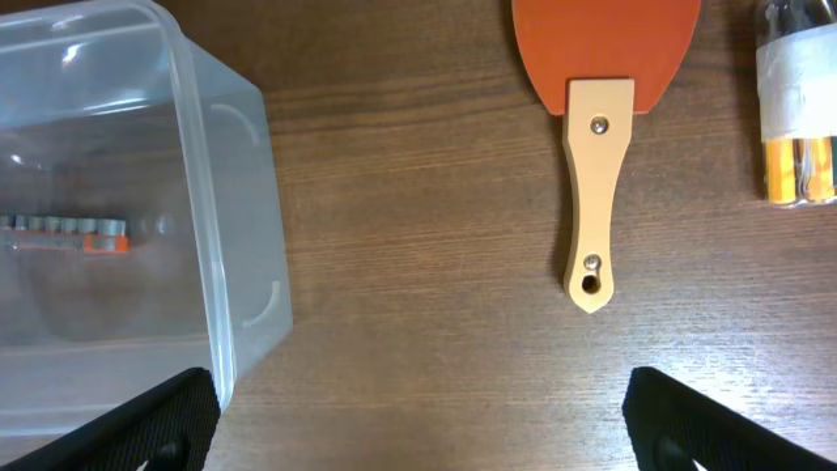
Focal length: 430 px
The fingertips would come level with the container at <135, 138> after a forward move of 0.216 m.
Measured left/right from the fingertips, the container at <135, 138> sits 0.193 m to the left.
The tool-frame vertical offset from the gripper line to the container at <135, 138> comes out to 0.011 m up.
